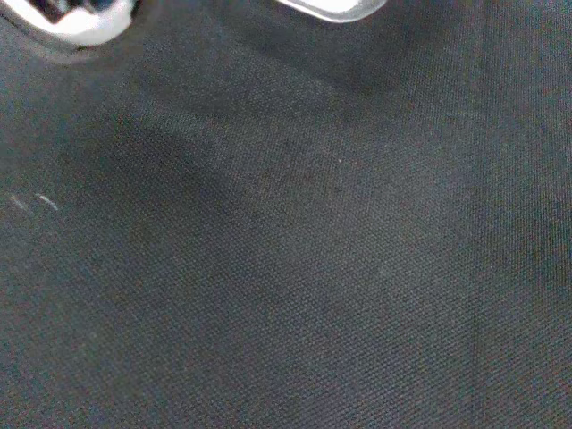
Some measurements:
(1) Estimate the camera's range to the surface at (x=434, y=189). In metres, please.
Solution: about 0.133 metres
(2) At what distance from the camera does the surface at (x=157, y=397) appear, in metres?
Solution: about 0.106 metres
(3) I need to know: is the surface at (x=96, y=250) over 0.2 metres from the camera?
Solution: no
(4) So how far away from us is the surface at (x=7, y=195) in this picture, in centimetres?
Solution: about 12.1 centimetres
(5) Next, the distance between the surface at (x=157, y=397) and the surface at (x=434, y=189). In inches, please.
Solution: about 3.1 inches
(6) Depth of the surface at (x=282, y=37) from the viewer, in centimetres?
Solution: about 14.9 centimetres
